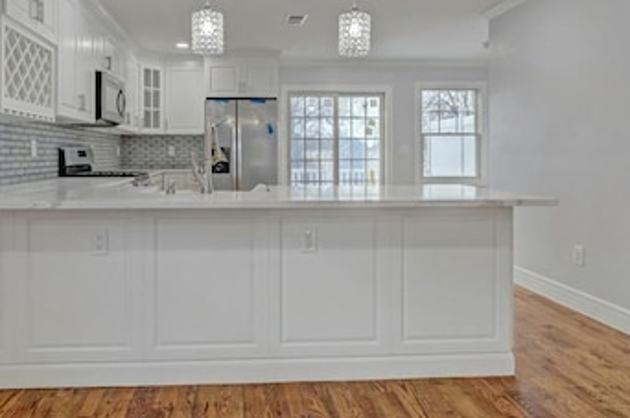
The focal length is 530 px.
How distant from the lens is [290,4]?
14.2 feet

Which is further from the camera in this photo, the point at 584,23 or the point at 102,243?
the point at 584,23

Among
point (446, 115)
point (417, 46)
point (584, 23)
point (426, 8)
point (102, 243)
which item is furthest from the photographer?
point (446, 115)

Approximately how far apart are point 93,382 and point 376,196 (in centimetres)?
162

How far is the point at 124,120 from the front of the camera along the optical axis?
4.98 meters

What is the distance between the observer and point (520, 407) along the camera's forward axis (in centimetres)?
250

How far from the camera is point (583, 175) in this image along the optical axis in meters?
3.84

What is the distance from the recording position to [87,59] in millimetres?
3901

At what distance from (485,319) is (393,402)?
67 cm

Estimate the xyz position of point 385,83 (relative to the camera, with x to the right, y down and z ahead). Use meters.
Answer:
(0.94, -1.72, 7.19)

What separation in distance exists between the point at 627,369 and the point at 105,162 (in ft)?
16.3

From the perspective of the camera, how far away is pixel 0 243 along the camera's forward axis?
240 cm

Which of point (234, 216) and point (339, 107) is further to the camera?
point (339, 107)

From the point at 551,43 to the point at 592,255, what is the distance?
157cm

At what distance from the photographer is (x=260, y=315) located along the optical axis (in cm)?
264

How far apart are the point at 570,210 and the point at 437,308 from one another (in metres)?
1.78

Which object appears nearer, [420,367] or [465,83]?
[420,367]

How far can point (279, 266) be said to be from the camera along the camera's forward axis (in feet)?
8.63

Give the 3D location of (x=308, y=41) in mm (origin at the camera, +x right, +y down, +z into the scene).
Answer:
(-83, -1865, 5734)

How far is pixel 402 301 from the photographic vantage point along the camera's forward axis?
2751 mm

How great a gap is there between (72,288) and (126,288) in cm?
25

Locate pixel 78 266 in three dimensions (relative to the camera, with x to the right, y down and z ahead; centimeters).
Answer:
(-113, 27, 247)

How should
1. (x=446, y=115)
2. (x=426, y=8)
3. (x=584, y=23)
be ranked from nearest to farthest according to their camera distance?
(x=584, y=23) < (x=426, y=8) < (x=446, y=115)
